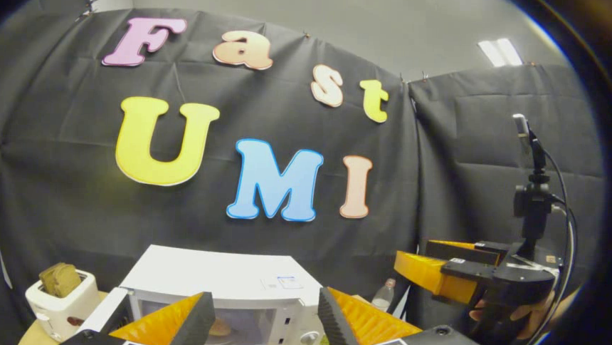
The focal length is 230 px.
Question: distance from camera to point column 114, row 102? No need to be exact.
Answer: 0.54 m

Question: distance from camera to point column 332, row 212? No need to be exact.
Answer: 0.94 m

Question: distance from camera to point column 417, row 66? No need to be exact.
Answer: 1.49 m

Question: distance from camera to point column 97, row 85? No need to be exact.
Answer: 0.50 m

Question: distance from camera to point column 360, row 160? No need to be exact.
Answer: 1.00 m

